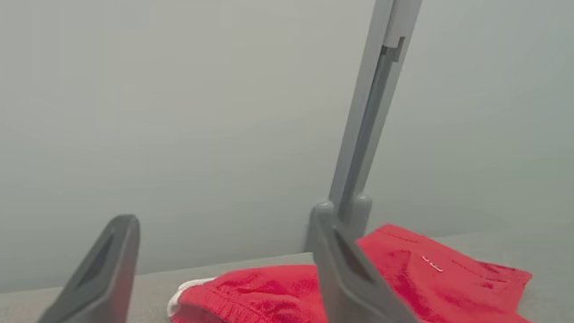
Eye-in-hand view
<question>Is point (x=520, y=13) nearer the camera than point (x=556, y=281), or is it the reverse?</question>
<answer>Point (x=556, y=281).</answer>
<question>Range to point (x=191, y=83)? (Unit: m)</question>
<answer>0.524 m.</answer>
<question>nearer the camera? point (x=26, y=269) or point (x=442, y=147)</question>
<answer>Point (x=26, y=269).</answer>
